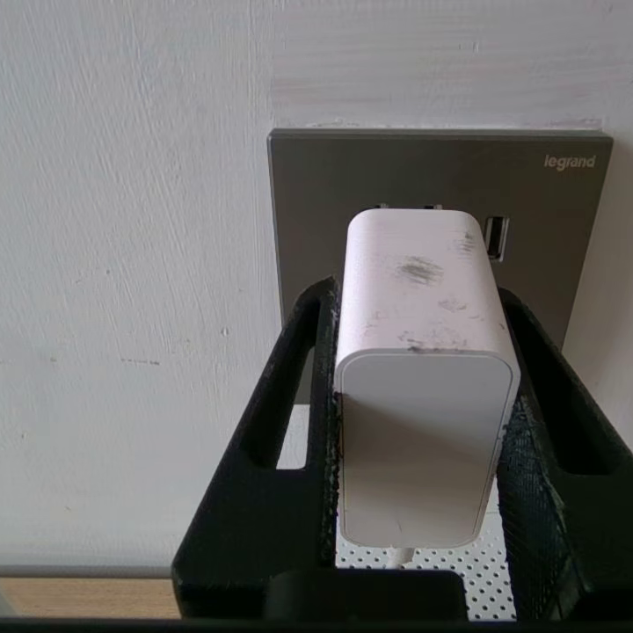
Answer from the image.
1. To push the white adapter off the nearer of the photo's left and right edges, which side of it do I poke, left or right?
left
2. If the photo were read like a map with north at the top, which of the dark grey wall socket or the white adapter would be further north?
the dark grey wall socket
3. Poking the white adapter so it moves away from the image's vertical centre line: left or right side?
left
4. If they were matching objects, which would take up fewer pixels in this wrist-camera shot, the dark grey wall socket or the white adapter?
the dark grey wall socket
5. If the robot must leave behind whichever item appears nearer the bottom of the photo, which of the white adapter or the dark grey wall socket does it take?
the dark grey wall socket
